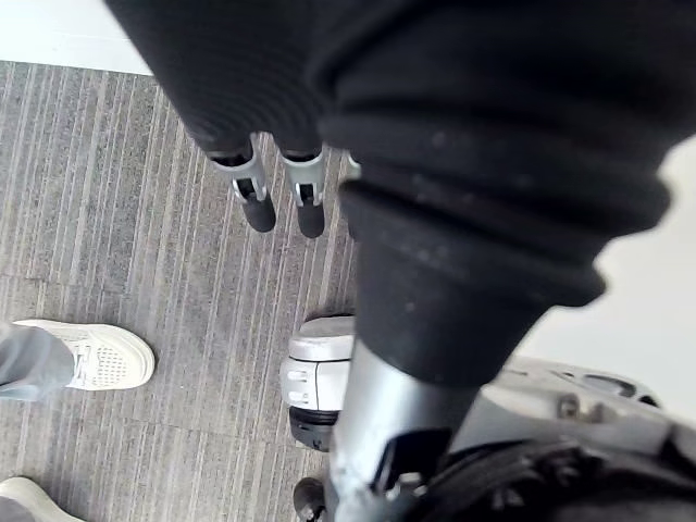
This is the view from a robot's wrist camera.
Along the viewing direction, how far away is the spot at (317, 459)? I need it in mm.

533mm

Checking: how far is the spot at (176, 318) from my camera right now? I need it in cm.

53.0cm

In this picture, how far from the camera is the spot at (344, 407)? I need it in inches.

3.0in

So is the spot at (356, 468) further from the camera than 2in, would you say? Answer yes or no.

yes

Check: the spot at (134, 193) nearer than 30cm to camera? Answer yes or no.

no

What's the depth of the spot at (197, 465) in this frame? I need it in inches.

20.9in

